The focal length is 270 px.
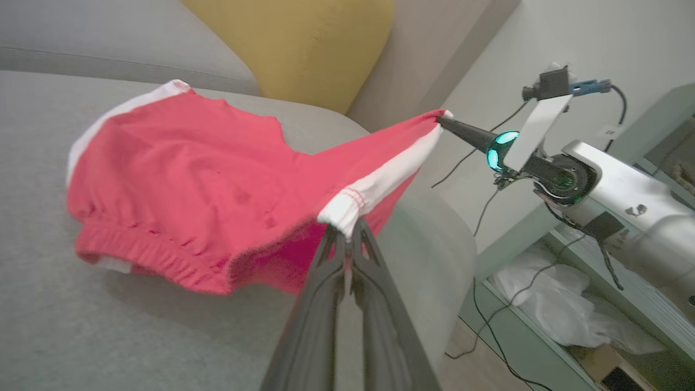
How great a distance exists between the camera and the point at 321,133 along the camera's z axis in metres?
0.493

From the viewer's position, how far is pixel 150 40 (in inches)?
18.68

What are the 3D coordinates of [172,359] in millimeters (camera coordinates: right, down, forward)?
(-102, 87, 148)

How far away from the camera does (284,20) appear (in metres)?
0.603

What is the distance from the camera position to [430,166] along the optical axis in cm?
105.0

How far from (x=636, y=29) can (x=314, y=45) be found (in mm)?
863

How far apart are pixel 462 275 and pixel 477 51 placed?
805mm

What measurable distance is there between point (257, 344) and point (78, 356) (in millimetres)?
94

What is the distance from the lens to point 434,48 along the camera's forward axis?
29.90 inches

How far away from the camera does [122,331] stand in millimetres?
142

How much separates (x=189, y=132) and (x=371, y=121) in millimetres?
713

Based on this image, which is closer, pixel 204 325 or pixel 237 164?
pixel 204 325

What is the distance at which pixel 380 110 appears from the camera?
88.2 cm

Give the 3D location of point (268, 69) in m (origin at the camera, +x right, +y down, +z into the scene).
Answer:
(-0.202, -0.348, 0.661)

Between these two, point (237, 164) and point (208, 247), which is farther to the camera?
point (237, 164)

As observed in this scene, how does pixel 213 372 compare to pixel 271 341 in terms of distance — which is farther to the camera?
pixel 271 341

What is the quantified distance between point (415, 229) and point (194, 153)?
1.063ft

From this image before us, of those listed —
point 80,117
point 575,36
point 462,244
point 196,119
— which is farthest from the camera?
point 575,36

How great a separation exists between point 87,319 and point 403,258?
307 mm

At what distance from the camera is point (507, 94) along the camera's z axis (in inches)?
34.49

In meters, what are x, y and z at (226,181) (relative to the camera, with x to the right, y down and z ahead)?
(-0.117, -0.025, 0.253)

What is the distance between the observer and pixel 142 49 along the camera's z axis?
457mm

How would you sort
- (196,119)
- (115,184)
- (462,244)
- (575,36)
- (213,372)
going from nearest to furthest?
(213,372)
(115,184)
(196,119)
(462,244)
(575,36)
